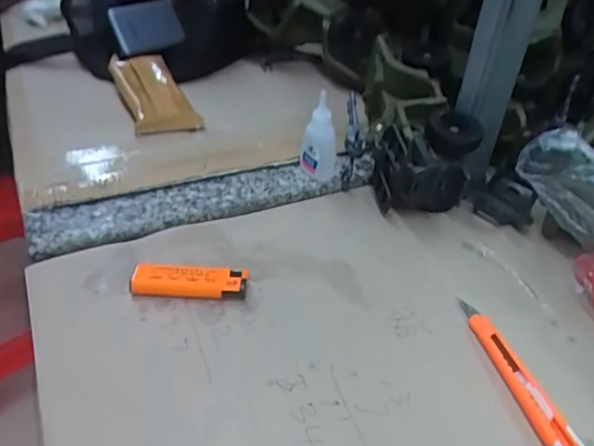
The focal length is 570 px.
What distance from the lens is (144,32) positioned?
0.637 meters

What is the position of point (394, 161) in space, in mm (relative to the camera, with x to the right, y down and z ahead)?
(79, -49, 459)

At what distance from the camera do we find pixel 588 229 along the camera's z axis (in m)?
0.426

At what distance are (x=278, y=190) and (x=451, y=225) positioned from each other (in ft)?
0.497

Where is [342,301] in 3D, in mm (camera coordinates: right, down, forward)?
(32, 56, 404)

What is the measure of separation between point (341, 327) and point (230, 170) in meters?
0.189

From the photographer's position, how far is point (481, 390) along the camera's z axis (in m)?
0.354

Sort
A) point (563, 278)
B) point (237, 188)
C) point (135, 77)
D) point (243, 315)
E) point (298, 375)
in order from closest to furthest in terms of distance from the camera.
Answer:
point (298, 375) < point (243, 315) < point (563, 278) < point (237, 188) < point (135, 77)

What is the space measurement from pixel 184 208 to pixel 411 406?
0.789ft

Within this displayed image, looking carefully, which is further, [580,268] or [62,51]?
[62,51]

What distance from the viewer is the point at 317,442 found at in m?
0.324

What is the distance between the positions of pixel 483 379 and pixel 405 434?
0.217 feet

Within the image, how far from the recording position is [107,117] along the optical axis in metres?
0.581

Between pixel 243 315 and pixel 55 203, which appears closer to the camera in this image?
pixel 243 315

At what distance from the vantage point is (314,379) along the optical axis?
357 mm

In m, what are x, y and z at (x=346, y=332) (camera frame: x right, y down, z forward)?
(0.033, 0.074, 0.383)

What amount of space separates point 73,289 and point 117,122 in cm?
21.7

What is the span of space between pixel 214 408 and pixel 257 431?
0.029 m

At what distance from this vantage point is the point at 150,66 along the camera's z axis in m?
0.571

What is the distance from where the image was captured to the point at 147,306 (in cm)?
39.4

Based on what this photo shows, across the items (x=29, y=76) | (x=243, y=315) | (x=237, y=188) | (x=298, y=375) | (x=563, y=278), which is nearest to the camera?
(x=298, y=375)

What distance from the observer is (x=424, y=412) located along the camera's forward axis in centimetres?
34.5

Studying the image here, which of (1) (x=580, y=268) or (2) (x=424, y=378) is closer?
(2) (x=424, y=378)
